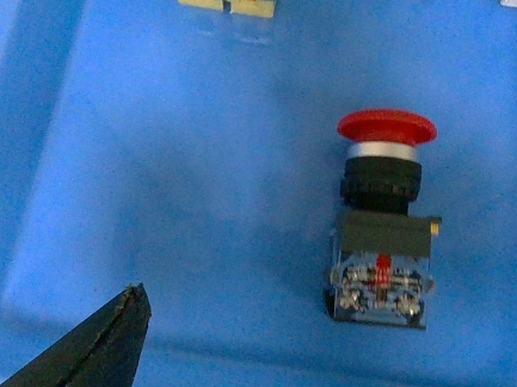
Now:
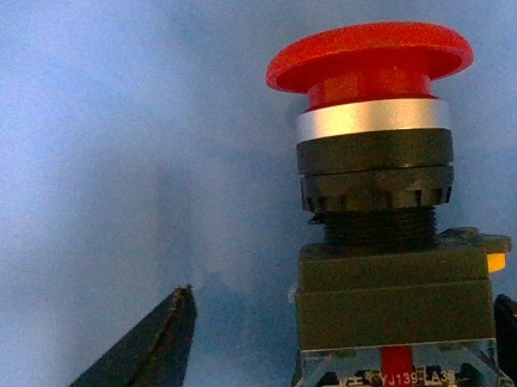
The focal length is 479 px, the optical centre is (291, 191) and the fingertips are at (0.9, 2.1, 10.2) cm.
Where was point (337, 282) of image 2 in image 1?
[362, 221]
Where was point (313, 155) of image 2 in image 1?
[356, 164]
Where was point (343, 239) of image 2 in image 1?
[364, 206]
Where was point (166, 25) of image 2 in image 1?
[277, 87]
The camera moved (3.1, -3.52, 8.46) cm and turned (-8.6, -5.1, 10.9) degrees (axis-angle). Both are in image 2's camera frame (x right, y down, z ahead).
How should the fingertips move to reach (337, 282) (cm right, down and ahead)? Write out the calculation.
In image 1: (362, 221)
Lens distortion: small
Without the rotation = (362, 221) rotated by (8.6, 5.1, -10.9) degrees = (404, 131)
Parallax in y = 131 - 282 = -151 px
Pixels from centre = 131 - 191 = -60 px
Depth = (focal length * move down - pixels from centre * move ahead) / parallax = (479 * (-3.52) - (-60) * 8.46) / (-151) = (-1686.08 - (-507.6)) / (-151) = -1178.48 / (-151) = 7.8 cm
Right of the camera = (x - centre x) * depth / focal length = (337 - 291) * 7.8 / 479 = 0.7 cm
Down from the camera = (y - centre y) * depth / focal length = (282 - 191) * 7.8 / 479 = 1.5 cm
From the fingertips = (right, down, depth) - fingertips = (0.7, 1.5, 7.8) - (0.9, 2.1, 10.2) = (-0.2, -0.6, -2.4) cm
Would the fingertips close on that exact spot? maybe
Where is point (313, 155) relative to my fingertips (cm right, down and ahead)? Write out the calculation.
In image 1: (356, 164)
Lens distortion: small
Without the rotation = (356, 164) rotated by (8.6, 5.1, -10.9) degrees = (388, 74)
Parallax in y = 74 - 155 = -81 px
Pixels from centre = 74 - 191 = -117 px
Depth = (focal length * move down - pixels from centre * move ahead) / parallax = (479 * (-3.52) - (-117) * 8.46) / (-81) = (-1686.08 - (-989.82)) / (-81) = -696.26 / (-81) = 8.6 cm
Right of the camera = (x - centre x) * depth / focal length = (313 - 291) * 8.6 / 479 = 0.4 cm
Down from the camera = (y - centre y) * depth / focal length = (155 - 191) * 8.6 / 479 = -0.6 cm
From the fingertips = (right, down, depth) - fingertips = (0.4, -0.6, 8.6) - (0.9, 2.1, 10.2) = (-0.5, -2.7, -1.6) cm
Would the fingertips close on that exact spot? no
